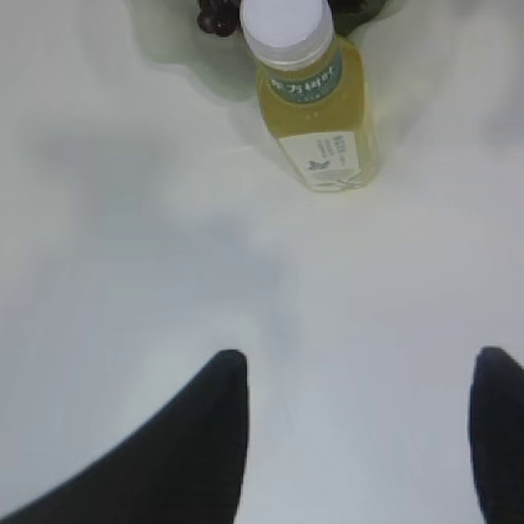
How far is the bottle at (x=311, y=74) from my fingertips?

roughly 0.206 metres

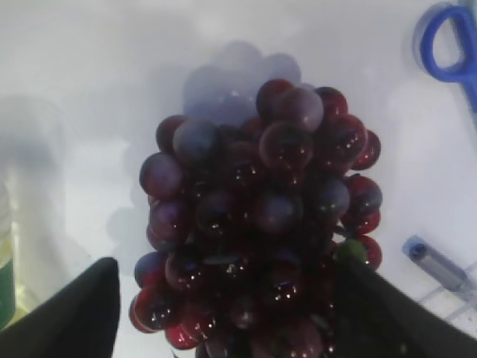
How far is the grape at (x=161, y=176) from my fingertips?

roughly 0.050 metres

